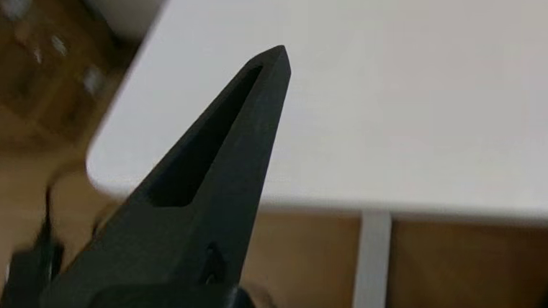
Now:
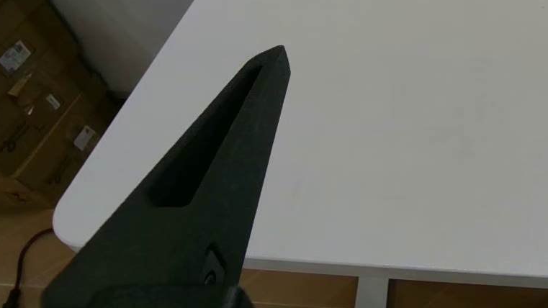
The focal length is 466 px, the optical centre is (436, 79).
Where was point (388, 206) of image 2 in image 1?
[389, 154]
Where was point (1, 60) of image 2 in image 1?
[3, 5]
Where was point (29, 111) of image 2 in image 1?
[37, 56]
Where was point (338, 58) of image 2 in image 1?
[338, 11]
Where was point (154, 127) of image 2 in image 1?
[167, 82]
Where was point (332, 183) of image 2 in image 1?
[337, 132]
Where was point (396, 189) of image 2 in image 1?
[396, 138]
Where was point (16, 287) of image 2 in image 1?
[46, 219]
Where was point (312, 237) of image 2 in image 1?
[321, 182]
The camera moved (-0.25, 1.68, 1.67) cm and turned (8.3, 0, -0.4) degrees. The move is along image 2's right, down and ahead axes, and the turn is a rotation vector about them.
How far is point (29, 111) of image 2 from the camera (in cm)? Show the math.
In image 1: (37, 56)
Lens distortion: too large to triangulate
Depth ≈ 88.4 cm
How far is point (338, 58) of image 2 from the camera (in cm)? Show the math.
In image 1: (338, 11)
Lens distortion: small
With the camera's turn undone = (338, 11) rotated by (-8.3, 0, 0.4) degrees = (339, 78)
Disparity in y = 78 − 58 = 20 px
Pixels from centre = 78 − 79 = -1 px
Depth = (focal length × move down − pixels from centre × move ahead) ÷ disparity = (466 × 1.68 − (-1) × 1.67) ÷ 20 = (782.88 − (-1.67)) ÷ 20 = 784.55 ÷ 20 = 39.2 cm
